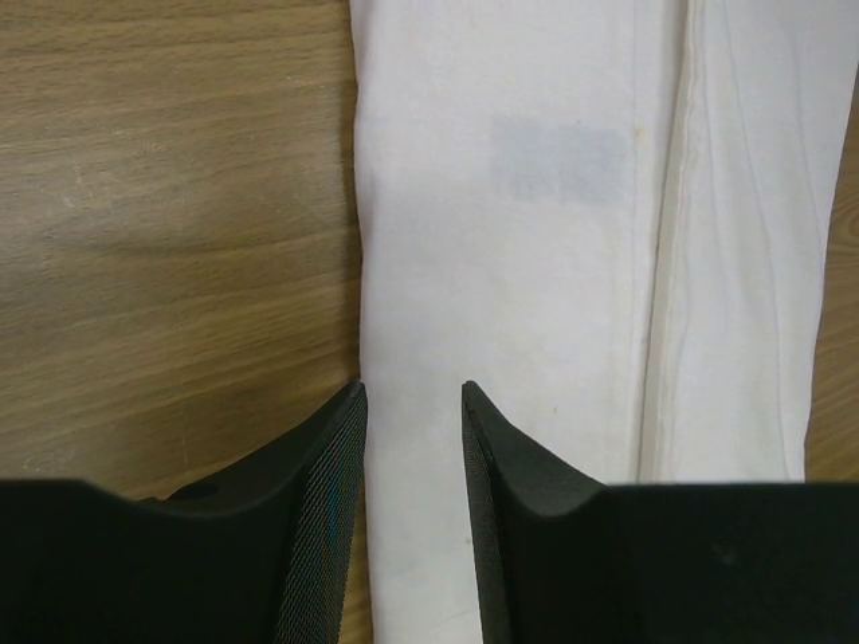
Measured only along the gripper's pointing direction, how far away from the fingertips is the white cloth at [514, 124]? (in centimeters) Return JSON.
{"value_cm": 9.7}
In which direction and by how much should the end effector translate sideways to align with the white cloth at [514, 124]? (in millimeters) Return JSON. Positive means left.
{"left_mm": -36}
